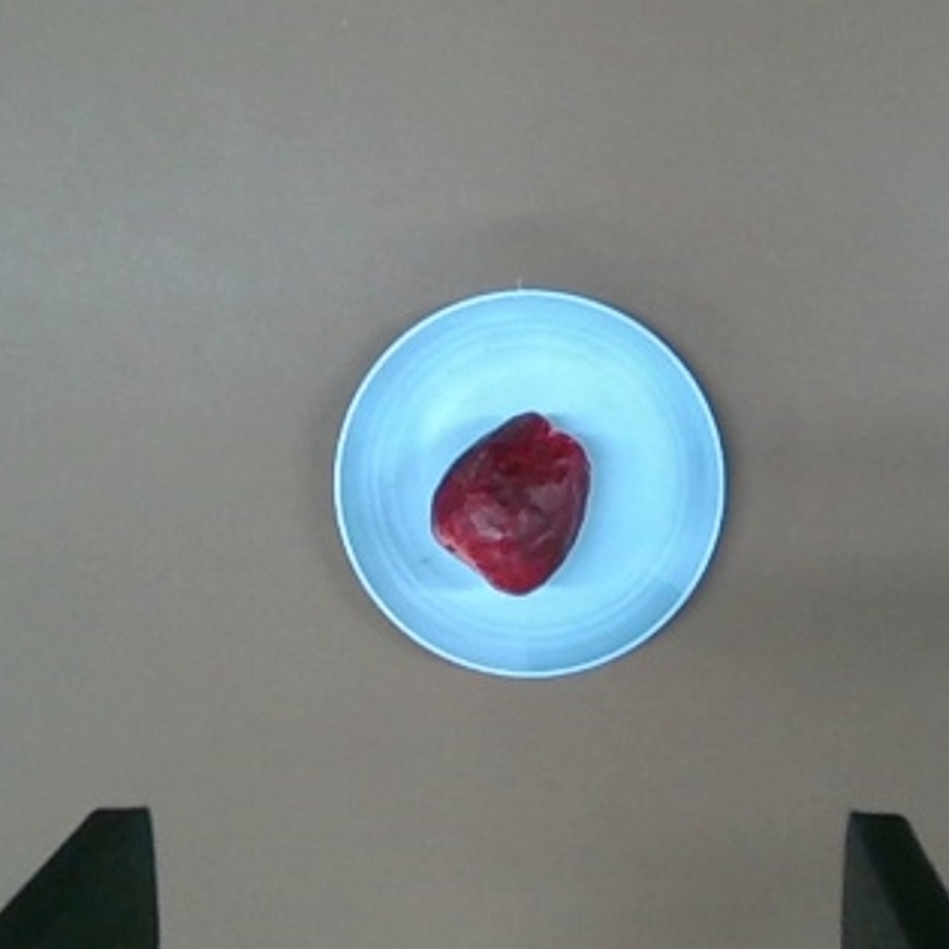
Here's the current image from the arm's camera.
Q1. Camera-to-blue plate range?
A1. About 60.5 cm.

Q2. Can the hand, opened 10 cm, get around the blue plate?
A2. no

